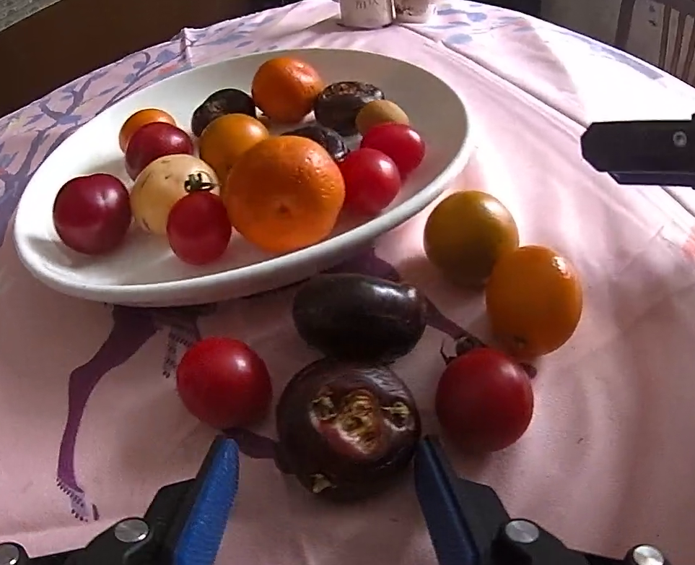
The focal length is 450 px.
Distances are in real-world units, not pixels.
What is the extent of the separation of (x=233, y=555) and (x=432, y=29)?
0.534 metres

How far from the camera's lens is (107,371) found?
15.8 cm

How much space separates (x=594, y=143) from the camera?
0.139 metres

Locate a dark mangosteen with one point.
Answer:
(346, 429)

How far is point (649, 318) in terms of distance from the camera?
153 mm

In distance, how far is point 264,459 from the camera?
0.130 meters

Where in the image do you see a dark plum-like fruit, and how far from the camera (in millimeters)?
[360, 318], 127 millimeters

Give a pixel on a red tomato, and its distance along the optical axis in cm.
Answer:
(224, 382), 12.6 cm

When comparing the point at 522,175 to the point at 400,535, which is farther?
the point at 522,175

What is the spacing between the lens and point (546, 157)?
0.244 m

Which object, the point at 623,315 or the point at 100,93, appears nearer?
the point at 623,315

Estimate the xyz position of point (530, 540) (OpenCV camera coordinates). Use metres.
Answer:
(0.035, 0.046, 0.067)

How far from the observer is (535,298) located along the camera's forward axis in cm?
13.1

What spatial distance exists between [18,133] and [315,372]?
517mm

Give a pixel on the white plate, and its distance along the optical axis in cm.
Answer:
(446, 100), 23.3 cm

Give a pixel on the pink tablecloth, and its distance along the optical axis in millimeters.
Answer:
(655, 310), 155 millimeters

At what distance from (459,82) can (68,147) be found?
298 millimetres

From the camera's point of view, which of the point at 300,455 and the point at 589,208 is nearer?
the point at 300,455

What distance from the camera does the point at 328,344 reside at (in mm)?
130

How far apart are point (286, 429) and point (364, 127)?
174mm

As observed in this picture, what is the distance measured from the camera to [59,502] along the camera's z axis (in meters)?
0.118

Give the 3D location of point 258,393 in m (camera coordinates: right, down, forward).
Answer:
(-0.027, 0.033, 0.130)
